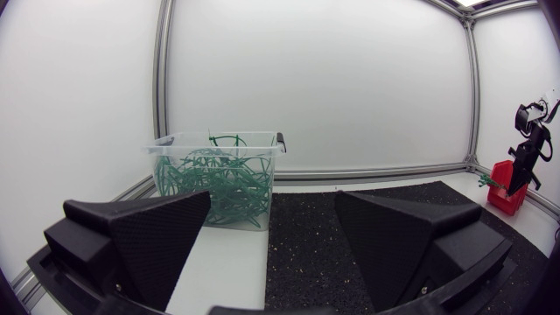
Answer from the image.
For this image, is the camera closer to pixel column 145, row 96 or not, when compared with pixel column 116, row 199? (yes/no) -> No.
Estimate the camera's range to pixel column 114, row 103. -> It's 37.6 cm away.
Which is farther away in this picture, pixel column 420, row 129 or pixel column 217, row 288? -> Pixel column 420, row 129, it's more distant.
